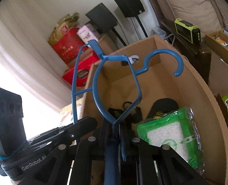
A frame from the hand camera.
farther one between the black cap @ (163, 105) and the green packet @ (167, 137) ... black cap
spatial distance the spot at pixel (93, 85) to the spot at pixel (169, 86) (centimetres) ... 21.7
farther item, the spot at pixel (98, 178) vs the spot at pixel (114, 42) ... spot at pixel (114, 42)
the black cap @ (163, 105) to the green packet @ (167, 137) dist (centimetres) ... 8.3
